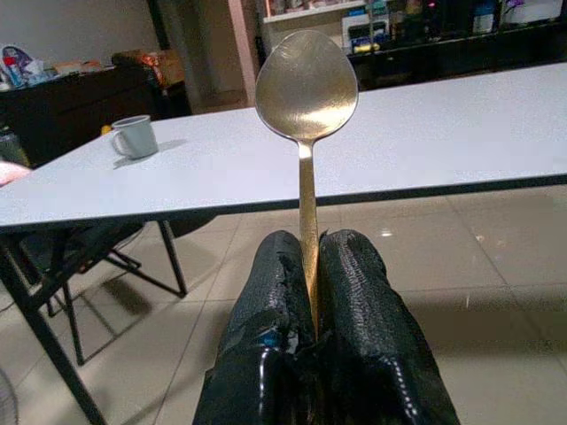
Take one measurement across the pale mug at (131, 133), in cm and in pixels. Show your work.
Real size: about 9.4 cm
Edges: (127, 117), (138, 158)
Size in pixels = sqrt((138 - 127)^2 + (158 - 117)^2) = 42 px
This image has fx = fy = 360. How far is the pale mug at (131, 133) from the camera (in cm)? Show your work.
Distance = focal length * real size / size in pixels = 360 * 9.4 / 42 = 80.6 cm
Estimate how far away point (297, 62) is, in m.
0.140
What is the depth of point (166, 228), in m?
1.255
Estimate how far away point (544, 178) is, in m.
0.426
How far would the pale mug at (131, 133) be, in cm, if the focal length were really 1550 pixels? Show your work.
Distance = focal length * real size / size in pixels = 1550 * 9.4 / 42 = 346.9 cm
